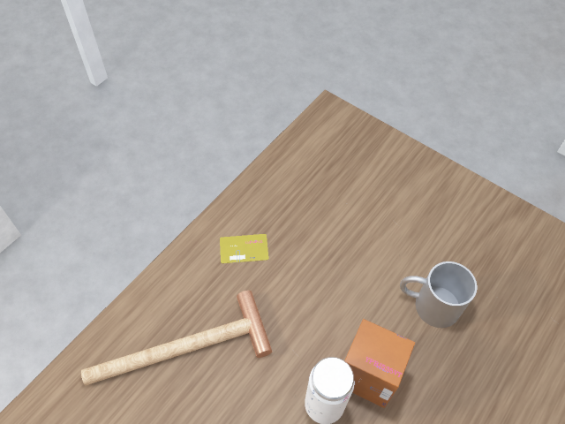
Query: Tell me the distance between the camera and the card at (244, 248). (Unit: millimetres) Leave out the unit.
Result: 1044
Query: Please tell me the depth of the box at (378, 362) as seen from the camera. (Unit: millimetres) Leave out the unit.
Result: 817
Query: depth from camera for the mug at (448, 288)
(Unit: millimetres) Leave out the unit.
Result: 999
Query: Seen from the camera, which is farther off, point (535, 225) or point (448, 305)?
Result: point (535, 225)
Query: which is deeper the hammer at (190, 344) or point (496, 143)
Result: point (496, 143)
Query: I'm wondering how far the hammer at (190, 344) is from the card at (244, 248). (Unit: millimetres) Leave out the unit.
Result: 205
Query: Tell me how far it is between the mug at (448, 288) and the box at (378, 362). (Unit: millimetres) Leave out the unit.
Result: 250
